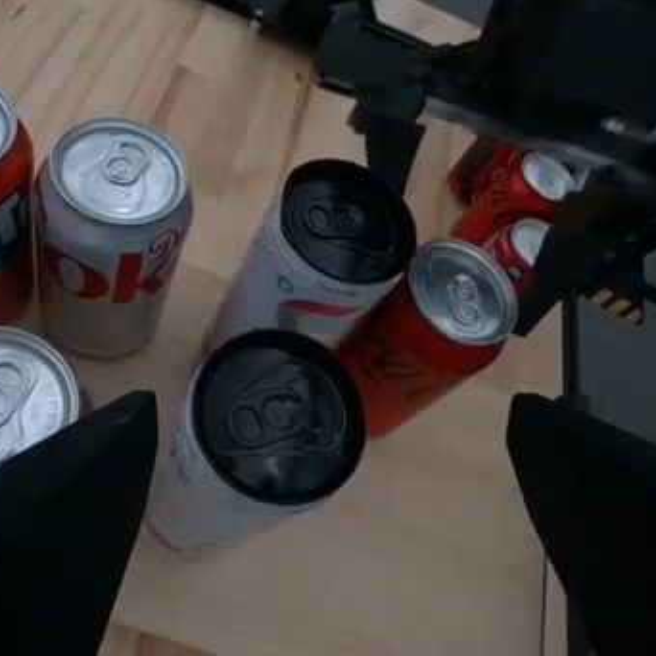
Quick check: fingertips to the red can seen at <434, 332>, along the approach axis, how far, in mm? 138 millimetres.
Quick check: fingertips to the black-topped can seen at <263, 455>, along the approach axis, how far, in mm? 57 millimetres.
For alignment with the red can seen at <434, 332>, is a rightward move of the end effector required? Yes.
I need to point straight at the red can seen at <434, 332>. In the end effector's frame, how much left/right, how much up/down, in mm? 51 millimetres to the right, 37 millimetres down.
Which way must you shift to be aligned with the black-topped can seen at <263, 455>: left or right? Left.
